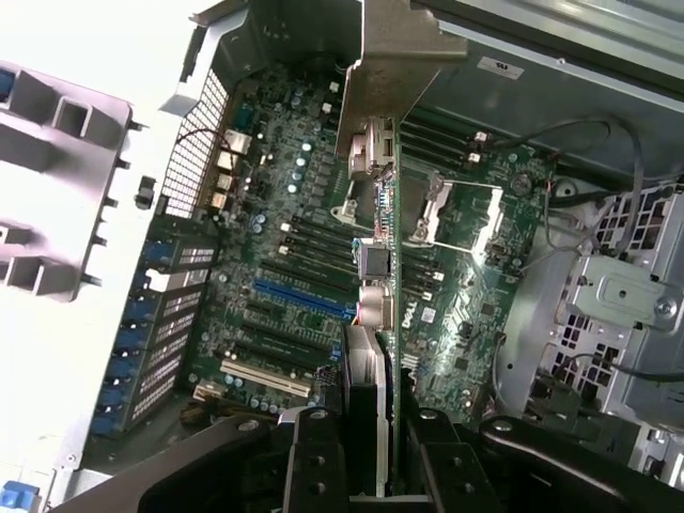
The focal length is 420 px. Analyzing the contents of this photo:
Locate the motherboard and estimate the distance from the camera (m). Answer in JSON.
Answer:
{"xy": [268, 236], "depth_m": 0.401}

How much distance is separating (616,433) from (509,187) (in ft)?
0.749

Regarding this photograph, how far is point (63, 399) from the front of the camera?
0.418 metres

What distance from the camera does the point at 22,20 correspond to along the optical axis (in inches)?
16.22

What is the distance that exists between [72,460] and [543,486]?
27.4 cm

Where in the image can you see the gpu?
(376,290)

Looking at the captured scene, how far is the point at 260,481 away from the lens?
97mm

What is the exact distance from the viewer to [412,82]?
10.6cm

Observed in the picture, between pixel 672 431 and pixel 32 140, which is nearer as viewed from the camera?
pixel 672 431

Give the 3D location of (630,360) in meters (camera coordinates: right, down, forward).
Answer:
(0.231, 0.079, 0.333)

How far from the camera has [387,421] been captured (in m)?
0.116

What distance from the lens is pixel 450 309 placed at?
0.406 m

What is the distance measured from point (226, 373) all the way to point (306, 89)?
28.2 cm

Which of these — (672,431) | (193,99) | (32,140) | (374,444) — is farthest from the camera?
(32,140)

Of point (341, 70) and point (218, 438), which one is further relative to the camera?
point (341, 70)

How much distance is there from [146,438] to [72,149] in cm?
28.9

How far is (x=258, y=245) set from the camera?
1.316ft

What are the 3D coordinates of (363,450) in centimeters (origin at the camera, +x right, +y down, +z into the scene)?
(0.6, 5.2, 11.6)

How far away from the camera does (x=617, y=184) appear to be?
1.364 feet
